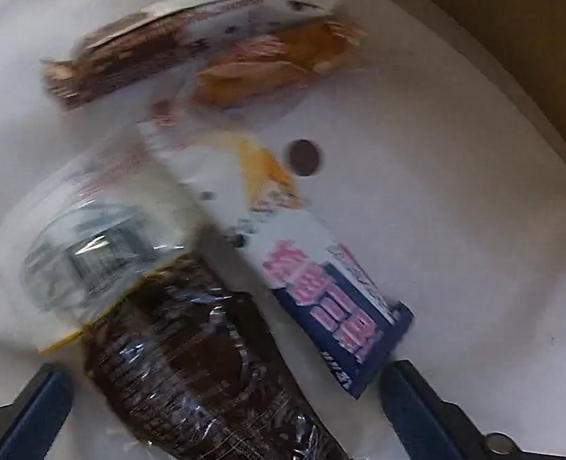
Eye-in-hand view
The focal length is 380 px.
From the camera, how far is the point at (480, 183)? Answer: 10.7 cm
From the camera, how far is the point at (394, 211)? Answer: 10.6 cm
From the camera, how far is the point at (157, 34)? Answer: 8.6 cm
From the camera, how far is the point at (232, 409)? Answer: 8.6 cm
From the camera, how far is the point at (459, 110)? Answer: 10.8 cm
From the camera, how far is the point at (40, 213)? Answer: 10.3 cm
